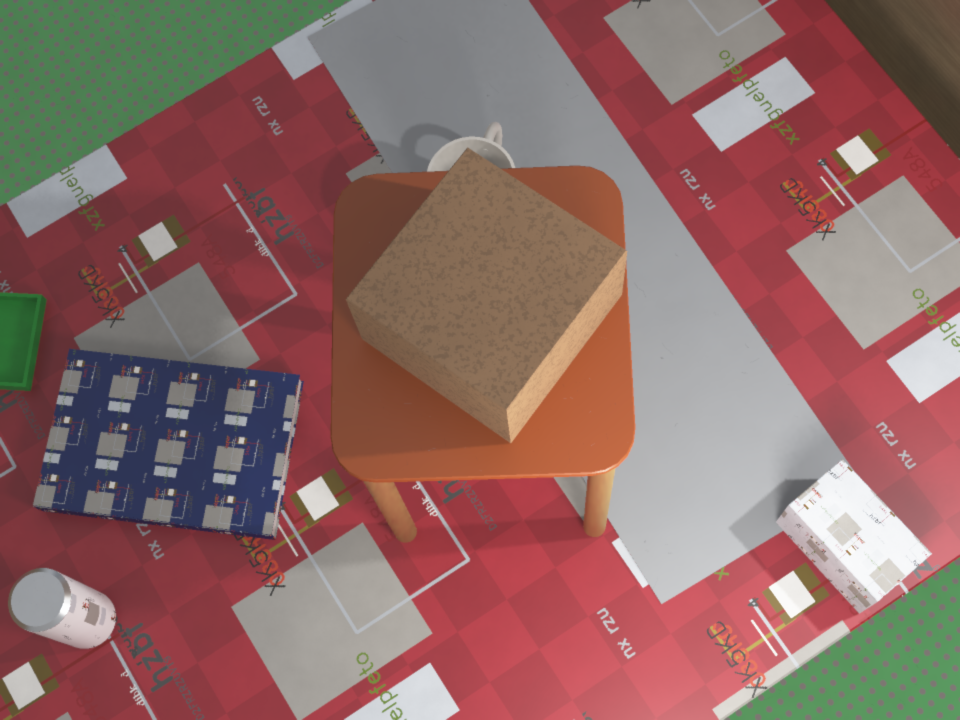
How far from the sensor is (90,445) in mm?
1327

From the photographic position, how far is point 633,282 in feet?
4.493

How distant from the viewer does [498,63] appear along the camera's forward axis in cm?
145.0

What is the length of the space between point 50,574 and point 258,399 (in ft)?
0.845

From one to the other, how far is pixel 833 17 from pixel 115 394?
32.00 inches

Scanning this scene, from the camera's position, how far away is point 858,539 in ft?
3.951

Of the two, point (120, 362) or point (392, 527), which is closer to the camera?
point (392, 527)

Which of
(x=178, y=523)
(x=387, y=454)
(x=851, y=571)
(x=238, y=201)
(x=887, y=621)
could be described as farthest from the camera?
(x=887, y=621)

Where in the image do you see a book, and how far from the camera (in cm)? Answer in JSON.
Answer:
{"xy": [170, 444], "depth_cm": 132.3}

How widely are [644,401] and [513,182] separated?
418 mm

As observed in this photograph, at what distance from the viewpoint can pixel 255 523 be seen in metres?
1.296

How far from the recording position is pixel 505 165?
1.326m

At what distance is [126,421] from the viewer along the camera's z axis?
4.370ft

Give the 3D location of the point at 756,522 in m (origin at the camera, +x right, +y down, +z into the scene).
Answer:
(0.253, 0.149, 1.292)

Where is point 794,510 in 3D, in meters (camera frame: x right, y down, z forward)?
(0.271, 0.130, 1.215)

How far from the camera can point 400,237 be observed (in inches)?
37.88

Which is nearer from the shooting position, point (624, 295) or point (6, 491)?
point (624, 295)

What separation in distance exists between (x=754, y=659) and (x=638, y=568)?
129 millimetres
